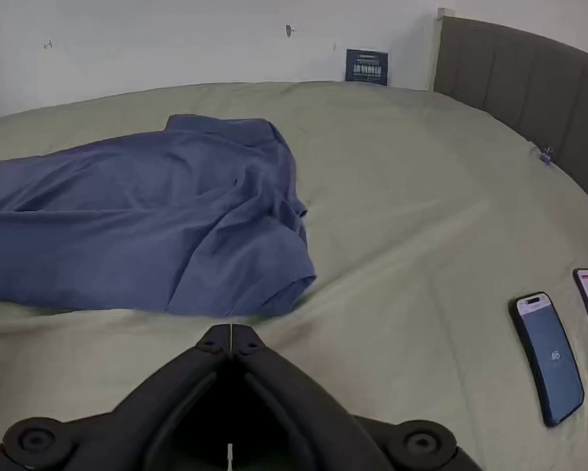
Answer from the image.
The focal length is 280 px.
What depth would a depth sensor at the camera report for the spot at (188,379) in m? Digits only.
0.070

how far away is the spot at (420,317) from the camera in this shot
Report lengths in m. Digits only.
0.240

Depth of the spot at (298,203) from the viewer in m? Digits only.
0.336

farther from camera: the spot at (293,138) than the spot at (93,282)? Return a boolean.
True

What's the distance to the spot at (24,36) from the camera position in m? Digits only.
0.551

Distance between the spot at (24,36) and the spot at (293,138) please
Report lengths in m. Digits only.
1.240

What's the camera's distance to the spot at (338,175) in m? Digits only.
0.395

